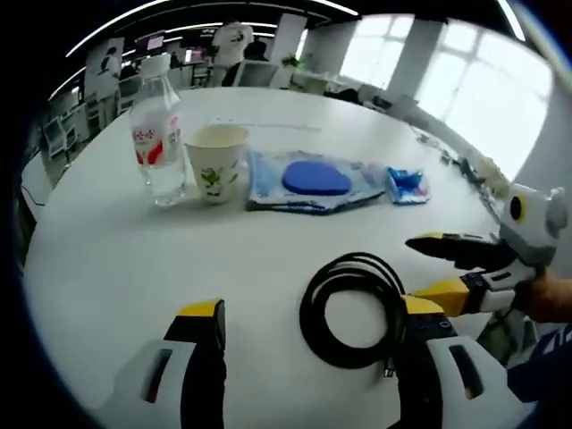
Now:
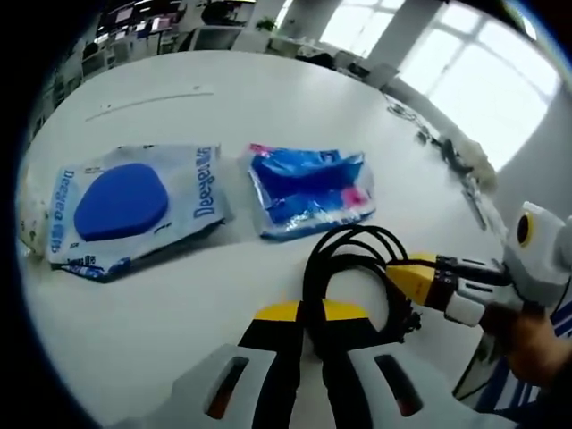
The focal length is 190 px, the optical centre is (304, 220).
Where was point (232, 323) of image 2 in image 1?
[396, 232]
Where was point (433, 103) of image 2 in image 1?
[449, 126]
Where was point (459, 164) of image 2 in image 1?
[475, 176]
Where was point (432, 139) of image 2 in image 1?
[452, 161]
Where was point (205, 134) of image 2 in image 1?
[339, 156]
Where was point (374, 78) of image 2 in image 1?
[396, 109]
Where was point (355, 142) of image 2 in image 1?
[408, 166]
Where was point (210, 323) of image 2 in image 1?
[388, 232]
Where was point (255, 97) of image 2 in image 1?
[346, 136]
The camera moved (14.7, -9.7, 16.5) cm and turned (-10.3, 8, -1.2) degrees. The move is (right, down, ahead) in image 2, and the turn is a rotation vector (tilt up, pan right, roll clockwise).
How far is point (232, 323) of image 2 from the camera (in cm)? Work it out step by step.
Same point in image 1: (396, 232)
Lens distortion: too large to triangulate
Depth by eye ≈ 10.8 cm
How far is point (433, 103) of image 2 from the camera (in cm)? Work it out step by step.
Same point in image 1: (449, 126)
Lens distortion: too large to triangulate
Depth by eye ≈ 143.8 cm
